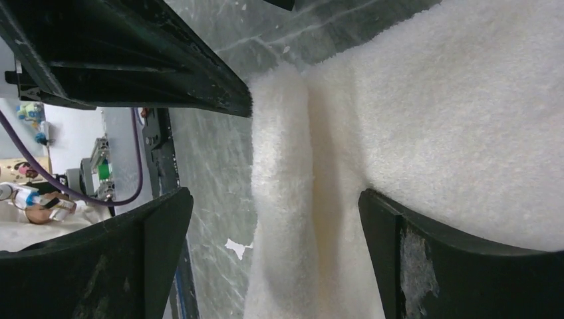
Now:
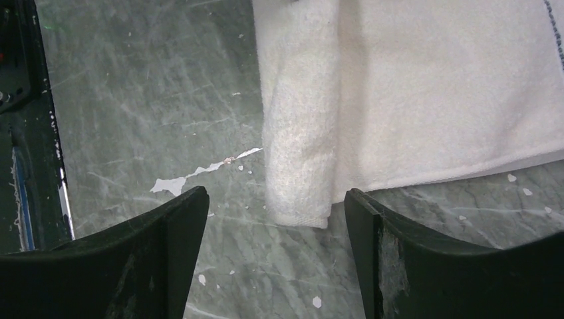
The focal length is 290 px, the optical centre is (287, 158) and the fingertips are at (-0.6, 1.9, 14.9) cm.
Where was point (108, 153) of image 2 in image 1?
[202, 201]
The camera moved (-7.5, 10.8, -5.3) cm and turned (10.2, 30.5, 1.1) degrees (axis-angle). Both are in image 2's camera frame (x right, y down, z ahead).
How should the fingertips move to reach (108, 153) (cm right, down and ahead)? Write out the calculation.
Match in image 1: (202, 201)
Lens distortion: small
Corrected for the turn = (202, 201) rotated by (-10.2, -30.5, -1.1) degrees = (-34, 292)
Parallax in x = -34 - 108 = -142 px
Pixels from centre = -34 - 287 = -321 px
Depth = (focal length * move right - pixels from centre * move ahead) / parallax = (290 * (-7.5) - (-321) * (-5.3)) / (-142) = (-2175 - 1701.3) / (-142) = -3876.3 / (-142) = 27.3 cm
Right of the camera: about -17.0 cm
Down from the camera: about -0.5 cm
Offset = (right, down, depth) - fingertips = (-17.0, -0.5, 27.3) - (-0.6, 1.9, 14.9) = (-16.4, -2.4, 12.4) cm
Between the fingers? no
